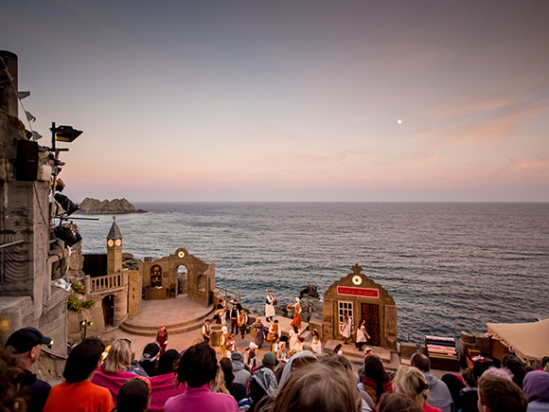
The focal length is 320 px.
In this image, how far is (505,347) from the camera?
1450 centimetres

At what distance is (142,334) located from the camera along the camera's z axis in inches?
662

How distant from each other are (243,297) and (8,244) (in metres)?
32.2

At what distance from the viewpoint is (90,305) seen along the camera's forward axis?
15676 millimetres

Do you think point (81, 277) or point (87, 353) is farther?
point (81, 277)

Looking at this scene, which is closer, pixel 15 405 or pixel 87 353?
pixel 15 405

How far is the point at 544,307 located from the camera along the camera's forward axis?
1364 inches

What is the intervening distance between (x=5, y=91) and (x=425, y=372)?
367 inches

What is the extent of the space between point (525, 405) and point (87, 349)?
4630 mm

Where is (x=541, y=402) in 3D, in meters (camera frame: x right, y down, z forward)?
(3.48, 2.55, 4.22)

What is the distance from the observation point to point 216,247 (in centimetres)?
7149

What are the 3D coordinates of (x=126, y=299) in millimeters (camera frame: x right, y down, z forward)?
(-8578, 5428, 18093)

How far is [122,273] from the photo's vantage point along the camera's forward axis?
58.9ft

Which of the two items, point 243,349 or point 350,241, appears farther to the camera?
point 350,241

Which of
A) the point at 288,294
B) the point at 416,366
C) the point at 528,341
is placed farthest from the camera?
the point at 288,294

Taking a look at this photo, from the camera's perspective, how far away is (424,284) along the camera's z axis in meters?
42.4

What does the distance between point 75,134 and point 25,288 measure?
4.29 meters

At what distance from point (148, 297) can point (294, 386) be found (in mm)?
22005

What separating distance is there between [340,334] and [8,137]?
15.0 metres

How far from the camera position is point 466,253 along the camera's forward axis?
6572cm

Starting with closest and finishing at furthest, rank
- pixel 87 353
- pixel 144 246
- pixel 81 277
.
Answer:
pixel 87 353
pixel 81 277
pixel 144 246

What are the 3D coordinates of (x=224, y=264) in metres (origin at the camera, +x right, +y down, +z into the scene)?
(-8.60, 10.14, 54.35)

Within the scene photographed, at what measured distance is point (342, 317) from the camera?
15.7m
